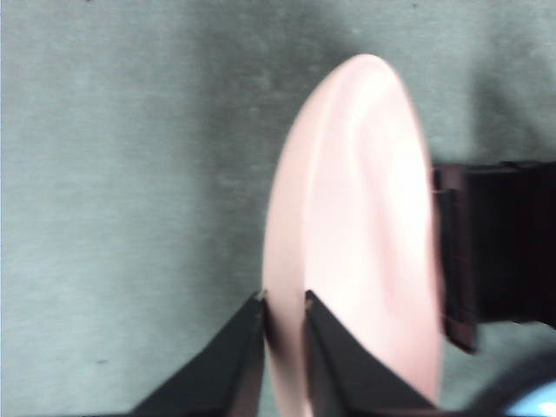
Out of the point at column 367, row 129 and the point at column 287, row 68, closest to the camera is the point at column 367, row 129.
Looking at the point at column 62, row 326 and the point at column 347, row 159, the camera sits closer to the point at column 347, row 159.
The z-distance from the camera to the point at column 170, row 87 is 27.4 cm.
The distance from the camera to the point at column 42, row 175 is 26.4 cm.
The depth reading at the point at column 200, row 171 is 27.5 cm.
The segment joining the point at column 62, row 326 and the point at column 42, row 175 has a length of 10.1 cm.
